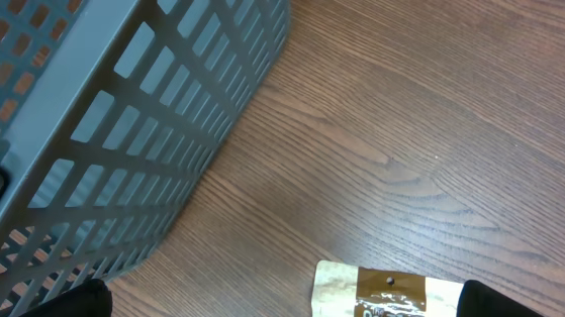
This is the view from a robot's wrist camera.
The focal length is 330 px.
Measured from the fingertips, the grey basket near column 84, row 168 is 12 cm away.
